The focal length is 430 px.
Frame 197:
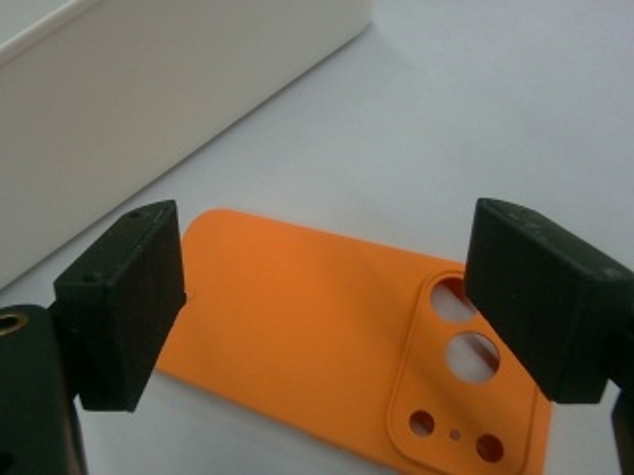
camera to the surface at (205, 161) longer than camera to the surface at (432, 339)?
yes

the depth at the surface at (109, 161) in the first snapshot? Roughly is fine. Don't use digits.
one hundred ninety-six millimetres

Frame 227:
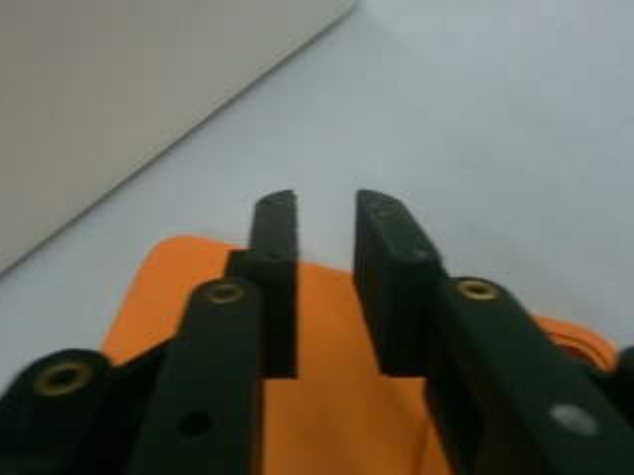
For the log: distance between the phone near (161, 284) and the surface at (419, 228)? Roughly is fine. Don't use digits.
ninety-six millimetres

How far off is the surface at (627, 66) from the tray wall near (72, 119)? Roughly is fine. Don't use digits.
two hundred eleven millimetres

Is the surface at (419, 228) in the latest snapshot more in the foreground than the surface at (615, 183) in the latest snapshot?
yes

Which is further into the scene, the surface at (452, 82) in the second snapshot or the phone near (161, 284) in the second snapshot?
the surface at (452, 82) in the second snapshot

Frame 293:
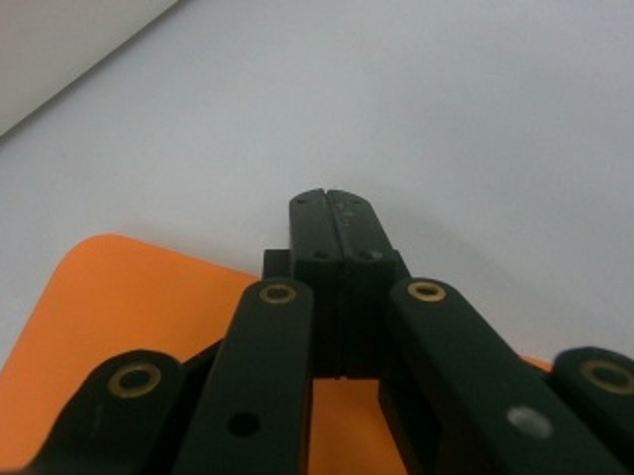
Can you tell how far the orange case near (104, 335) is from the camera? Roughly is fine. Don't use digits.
one hundred three millimetres

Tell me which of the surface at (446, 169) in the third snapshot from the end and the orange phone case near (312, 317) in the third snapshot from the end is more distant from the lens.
the surface at (446, 169) in the third snapshot from the end

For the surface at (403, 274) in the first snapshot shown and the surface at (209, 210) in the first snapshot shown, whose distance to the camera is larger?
the surface at (209, 210) in the first snapshot shown

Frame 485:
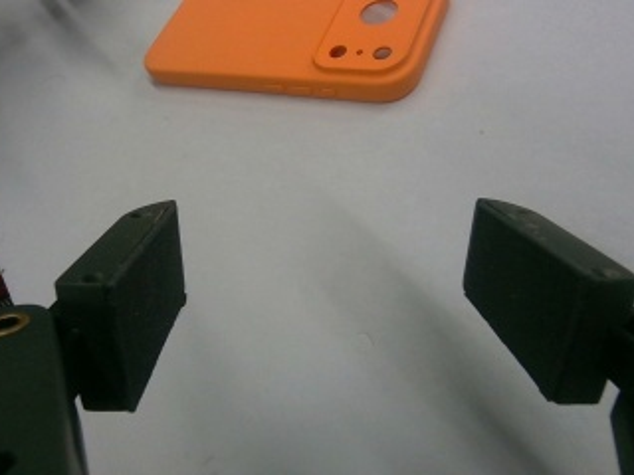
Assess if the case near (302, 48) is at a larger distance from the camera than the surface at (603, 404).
yes

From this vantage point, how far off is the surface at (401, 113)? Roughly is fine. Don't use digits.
one hundred eighty millimetres

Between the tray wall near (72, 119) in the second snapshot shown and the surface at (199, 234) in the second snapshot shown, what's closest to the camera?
the tray wall near (72, 119) in the second snapshot shown

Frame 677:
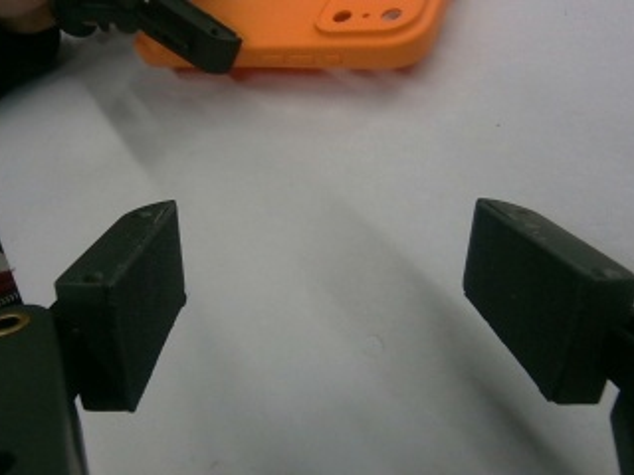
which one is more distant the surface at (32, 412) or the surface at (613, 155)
the surface at (613, 155)

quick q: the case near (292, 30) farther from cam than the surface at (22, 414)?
yes

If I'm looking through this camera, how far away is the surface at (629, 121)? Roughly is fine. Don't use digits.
one hundred forty-four millimetres

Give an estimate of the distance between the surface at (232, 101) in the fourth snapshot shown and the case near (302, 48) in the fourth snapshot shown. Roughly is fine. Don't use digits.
forty-three millimetres

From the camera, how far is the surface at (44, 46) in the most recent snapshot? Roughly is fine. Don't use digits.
two hundred eighty millimetres

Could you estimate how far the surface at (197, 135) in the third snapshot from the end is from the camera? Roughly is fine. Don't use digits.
one hundred thirty-nine millimetres

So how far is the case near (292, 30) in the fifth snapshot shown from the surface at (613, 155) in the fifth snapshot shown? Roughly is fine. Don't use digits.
one hundred thirty-one millimetres

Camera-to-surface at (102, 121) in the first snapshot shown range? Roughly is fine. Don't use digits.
one hundred eighty-one millimetres

